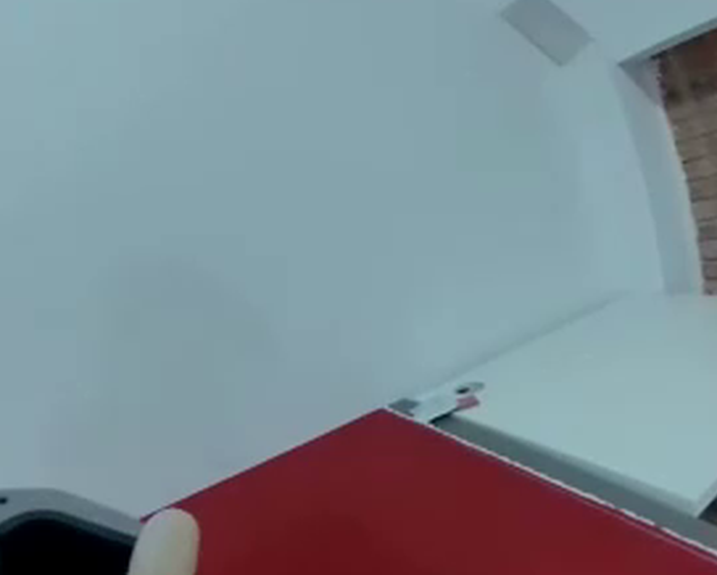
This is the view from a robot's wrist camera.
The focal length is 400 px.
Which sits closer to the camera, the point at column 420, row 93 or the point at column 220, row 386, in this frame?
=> The point at column 220, row 386
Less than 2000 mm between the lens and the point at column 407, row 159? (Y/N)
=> Y
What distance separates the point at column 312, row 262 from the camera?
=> 863 mm
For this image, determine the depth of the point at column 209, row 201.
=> 808 mm
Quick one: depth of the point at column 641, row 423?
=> 470 mm
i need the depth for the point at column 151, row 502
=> 689 mm
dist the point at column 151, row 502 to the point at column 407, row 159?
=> 960 mm
